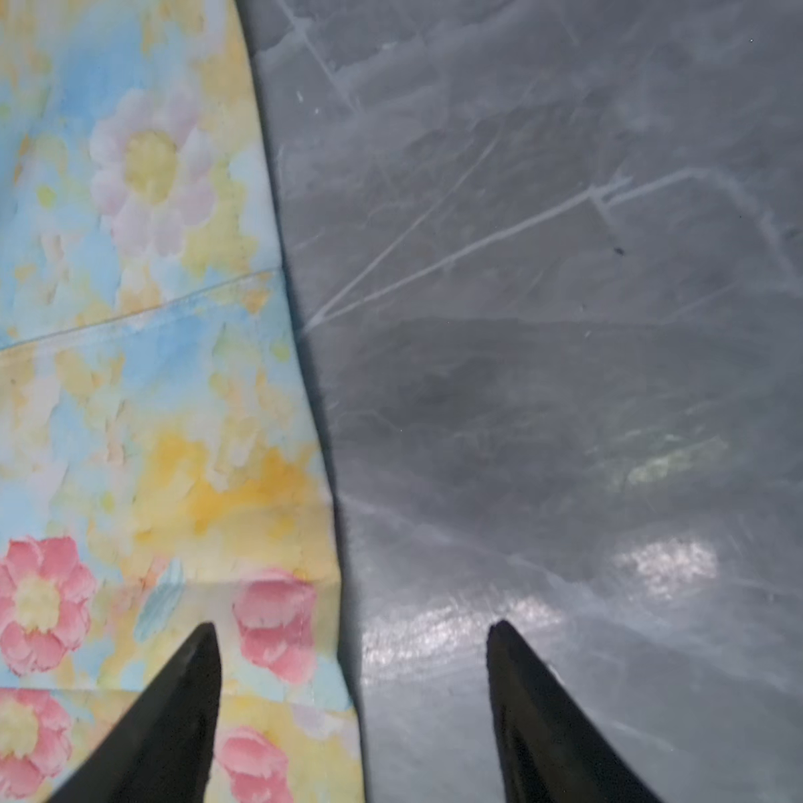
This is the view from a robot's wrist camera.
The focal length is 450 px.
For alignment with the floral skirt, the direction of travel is left.
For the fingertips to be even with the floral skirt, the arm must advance 3.0 in.
